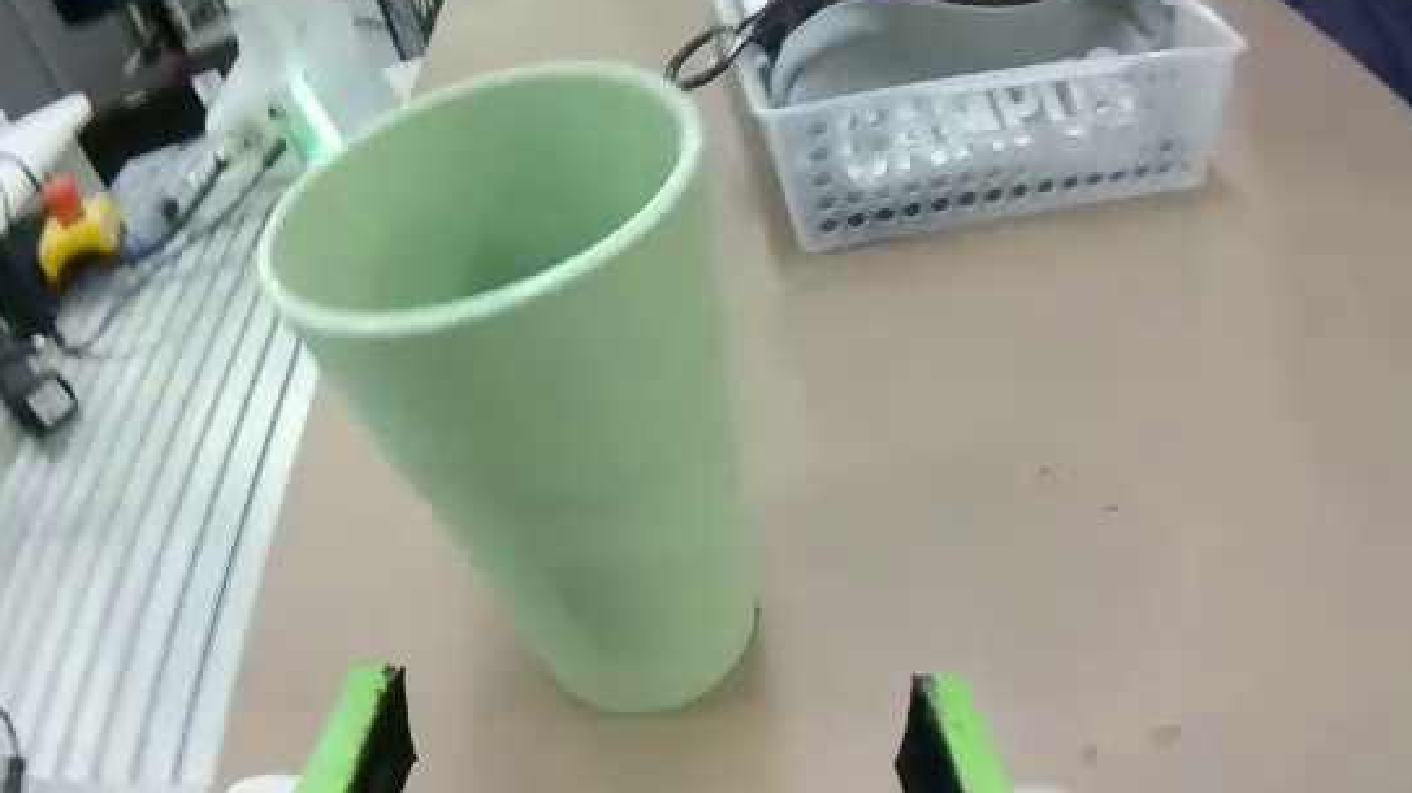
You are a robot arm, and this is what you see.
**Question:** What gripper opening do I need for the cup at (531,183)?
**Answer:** My estimate is 7.1 cm.

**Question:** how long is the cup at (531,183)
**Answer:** About 13.9 cm, I think.

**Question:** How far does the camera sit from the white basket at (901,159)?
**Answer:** Approximately 34.7 cm.

